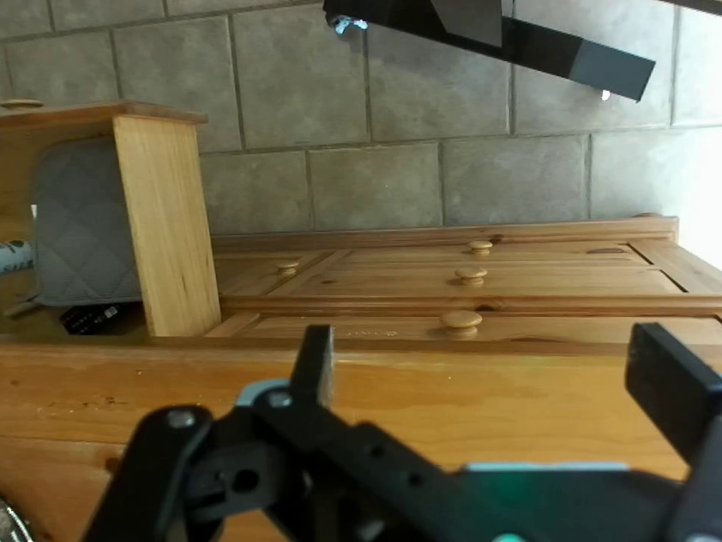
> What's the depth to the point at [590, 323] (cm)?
57.7 cm
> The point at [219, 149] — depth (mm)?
1339 mm
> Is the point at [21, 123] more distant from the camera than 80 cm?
No
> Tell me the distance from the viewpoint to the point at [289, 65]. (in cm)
124.6 cm
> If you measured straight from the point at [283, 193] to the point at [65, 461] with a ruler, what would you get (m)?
0.897 m
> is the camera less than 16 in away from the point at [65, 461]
No
